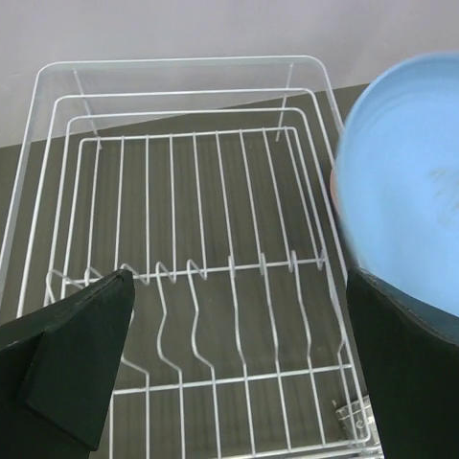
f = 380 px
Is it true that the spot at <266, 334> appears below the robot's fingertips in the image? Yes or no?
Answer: Yes.
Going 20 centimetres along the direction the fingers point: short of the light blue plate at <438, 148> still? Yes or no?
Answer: no
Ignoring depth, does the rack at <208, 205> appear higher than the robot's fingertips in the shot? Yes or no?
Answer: Yes.
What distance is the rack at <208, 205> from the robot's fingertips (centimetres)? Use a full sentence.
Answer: Measured at the fingertips, my distance to the rack at <208, 205> is 31 centimetres.
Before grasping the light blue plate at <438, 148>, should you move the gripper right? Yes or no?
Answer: yes
